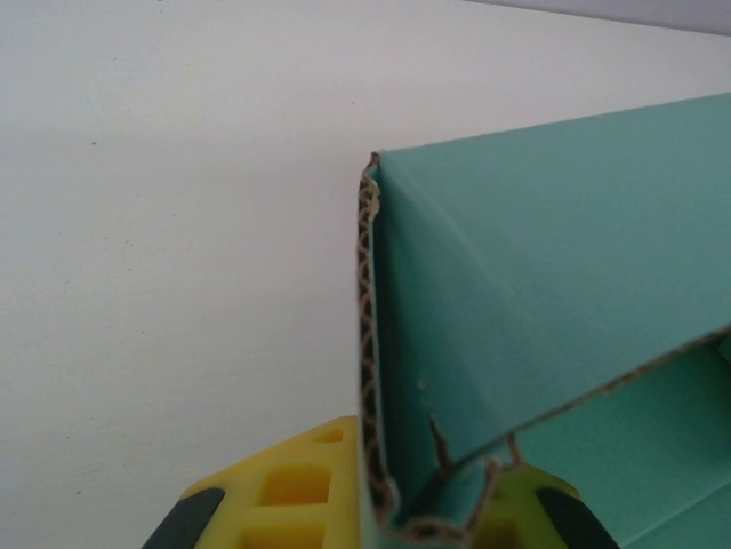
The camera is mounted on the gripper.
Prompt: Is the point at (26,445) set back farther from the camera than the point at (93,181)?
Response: No.

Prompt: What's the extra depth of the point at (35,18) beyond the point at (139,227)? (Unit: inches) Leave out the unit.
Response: 2.2

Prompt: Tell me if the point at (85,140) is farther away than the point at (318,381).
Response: Yes.

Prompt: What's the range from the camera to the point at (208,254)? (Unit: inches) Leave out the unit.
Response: 9.2

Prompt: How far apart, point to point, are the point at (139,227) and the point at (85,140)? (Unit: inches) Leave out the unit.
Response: 2.7

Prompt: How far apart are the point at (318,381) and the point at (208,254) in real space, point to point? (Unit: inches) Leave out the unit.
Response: 3.5

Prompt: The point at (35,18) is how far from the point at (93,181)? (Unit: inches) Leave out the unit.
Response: 5.6

